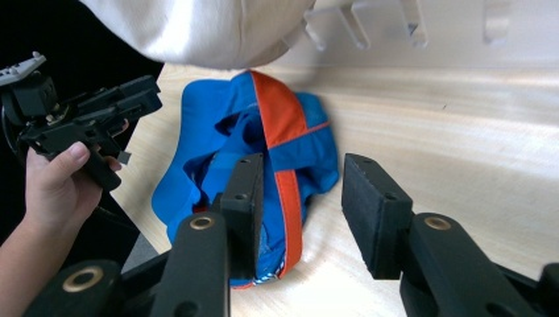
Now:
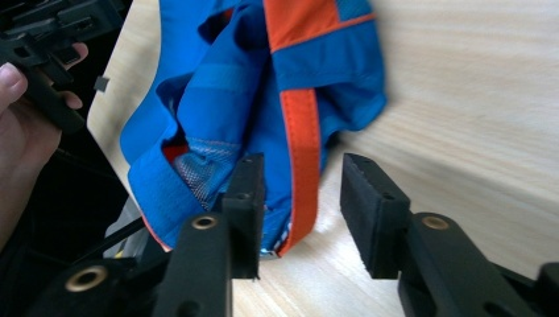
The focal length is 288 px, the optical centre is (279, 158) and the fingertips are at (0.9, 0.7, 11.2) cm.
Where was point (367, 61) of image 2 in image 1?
[325, 151]
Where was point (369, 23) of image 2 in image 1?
[326, 128]
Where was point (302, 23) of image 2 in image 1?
[285, 129]
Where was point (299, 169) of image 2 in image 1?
[289, 220]
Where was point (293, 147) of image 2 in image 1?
[284, 206]
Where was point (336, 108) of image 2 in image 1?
[310, 179]
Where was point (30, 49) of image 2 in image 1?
[97, 131]
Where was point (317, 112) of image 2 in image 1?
[297, 184]
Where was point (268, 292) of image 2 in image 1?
[272, 308]
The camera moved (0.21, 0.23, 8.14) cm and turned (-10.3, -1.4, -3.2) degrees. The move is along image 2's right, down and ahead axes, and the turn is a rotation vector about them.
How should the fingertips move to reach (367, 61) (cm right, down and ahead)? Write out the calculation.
Same point in image 1: (325, 151)
Lens distortion: small
Without the rotation = (325, 151) rotated by (10.3, 1.4, 3.2) degrees = (335, 101)
Disparity in y = 101 − 61 = 40 px
Pixels from centre = 101 − 158 = -57 px
Depth = (focal length × move down − pixels from centre × move ahead) / disparity = (288 × 0.23 − (-57) × 8.14) / 40 = (66.24 − (-463.98)) / 40 = 530.22 / 40 = 13.3 cm
Right of the camera = (x − centre x) × depth / focal length = (367 − 279) × 13.3 / 288 = 4.1 cm
Down from the camera = (y − centre y) × depth / focal length = (61 − 158) × 13.3 / 288 = -4.5 cm
From the fingertips = (right, down, depth) − fingertips = (4.1, -4.5, 13.3) − (0.9, 0.7, 11.2) = (3.2, -5.2, 2.1) cm
Is that point where the fingertips would close? no
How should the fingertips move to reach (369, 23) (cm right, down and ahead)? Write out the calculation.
Same point in image 1: (326, 128)
Lens distortion: small
Without the rotation = (326, 128) rotated by (10.3, 1.4, 3.2) degrees = (338, 77)
Disparity in y = 77 − 23 = 54 px
Pixels from centre = 77 − 158 = -81 px
Depth = (focal length × move down − pixels from centre × move ahead) / disparity = (288 × 0.23 − (-81) × 8.14) / 54 = (66.24 − (-659.34)) / 54 = 725.58 / 54 = 13.4 cm
Right of the camera = (x − centre x) × depth / focal length = (369 − 279) × 13.4 / 288 = 4.2 cm
Down from the camera = (y − centre y) × depth / focal length = (23 − 158) × 13.4 / 288 = -6.3 cm
From the fingertips = (right, down, depth) − fingertips = (4.2, -6.3, 13.4) − (0.9, 0.7, 11.2) = (3.3, -7.0, 2.2) cm
Is that point where the fingertips would close? no
